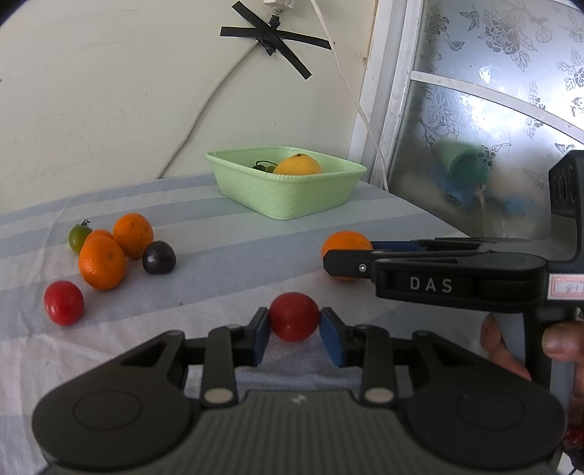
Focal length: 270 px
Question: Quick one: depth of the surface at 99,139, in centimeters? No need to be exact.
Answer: 31

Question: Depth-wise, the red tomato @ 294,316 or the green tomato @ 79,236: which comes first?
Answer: red tomato

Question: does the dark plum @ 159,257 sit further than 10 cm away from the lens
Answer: Yes.

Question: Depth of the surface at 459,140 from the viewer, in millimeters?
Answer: 433

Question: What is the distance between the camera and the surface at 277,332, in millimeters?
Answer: 139

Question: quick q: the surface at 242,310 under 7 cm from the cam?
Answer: No.

